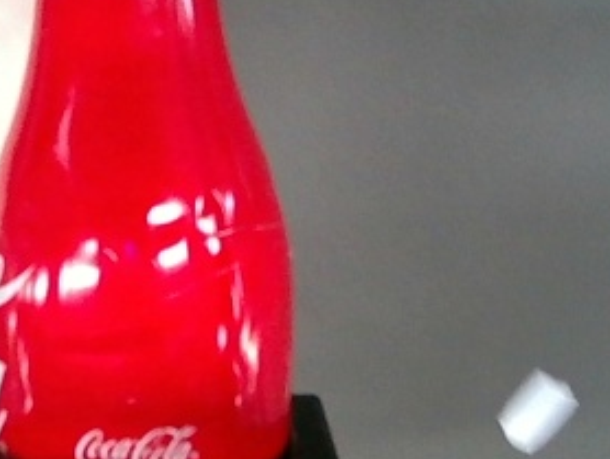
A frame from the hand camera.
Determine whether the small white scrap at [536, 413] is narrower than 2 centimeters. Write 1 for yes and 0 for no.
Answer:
0
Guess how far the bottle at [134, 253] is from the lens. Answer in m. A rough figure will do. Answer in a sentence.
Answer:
The camera is separated from the bottle at [134, 253] by 0.12 meters.
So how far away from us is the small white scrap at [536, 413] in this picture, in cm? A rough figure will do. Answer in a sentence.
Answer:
In camera coordinates, the small white scrap at [536, 413] has a depth of 35 centimeters.
